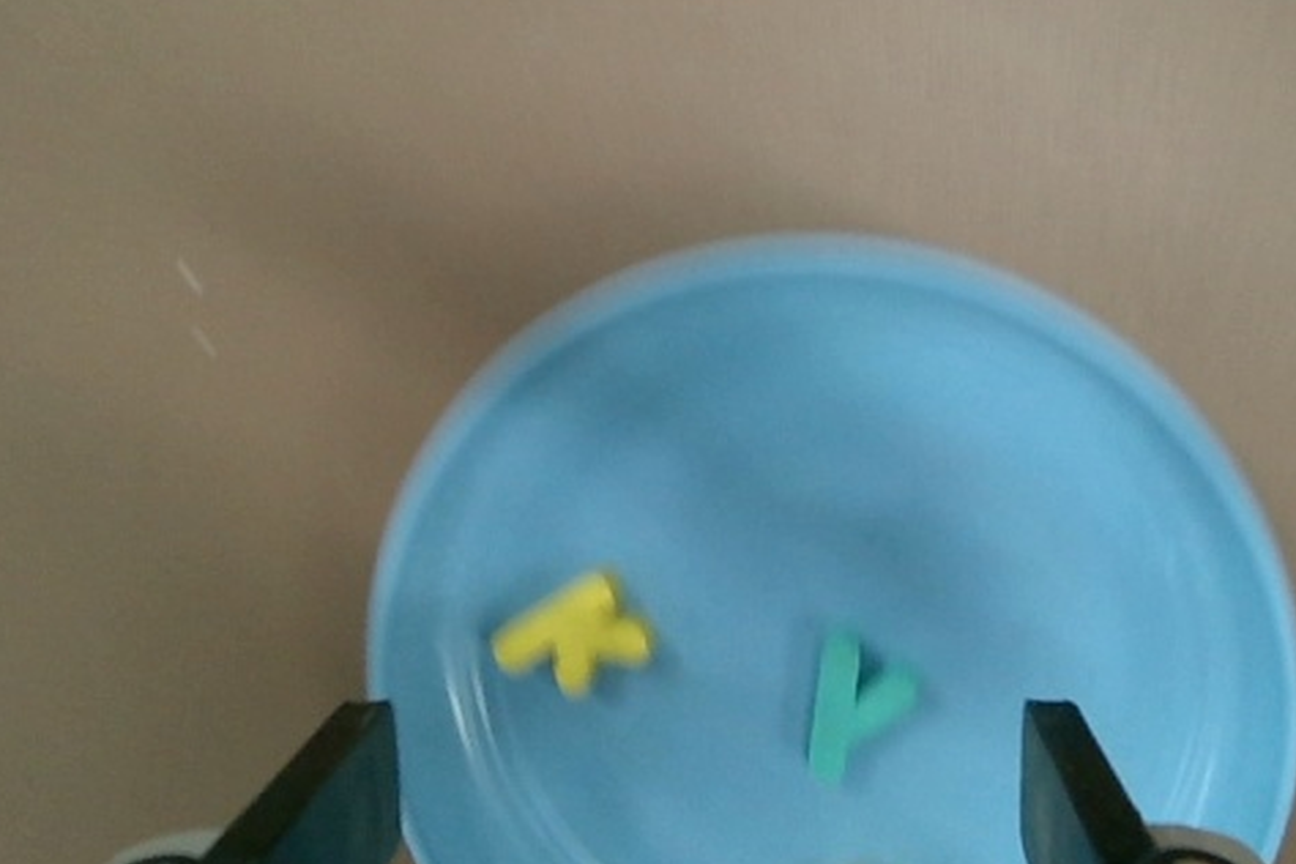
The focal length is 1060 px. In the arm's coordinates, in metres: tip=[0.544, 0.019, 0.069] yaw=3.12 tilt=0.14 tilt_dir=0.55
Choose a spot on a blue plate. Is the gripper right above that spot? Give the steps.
Blue plate: at (805, 436)
Where the gripper would land: (774, 541)
Gap right in the image ~ 0.007 m
Gap up in the image ~ 0.024 m
Image right, in the arm's axes = (cos(yaw), sin(yaw)) = (cos(3.12), sin(3.12)) = (-1.000, 0.022)
Image up, in the arm's axes = (-sin(yaw), cos(yaw)) = (-0.022, -1.000)
Move = gap right * image right + gap up * image up = 0.007 * (-1.000, 0.022) + 0.024 * (-0.022, -1.000) = (-0.008, -0.024) m
Target = tip + move = (0.544, 0.019) + (-0.008, -0.024) = (0.536, -0.005) m
Distance to move = sqrt((-0.008)**2 + (-0.024)**2) = 0.025 m
Lined up (within 0.02 m)? 0.025 >= 0.02, so no
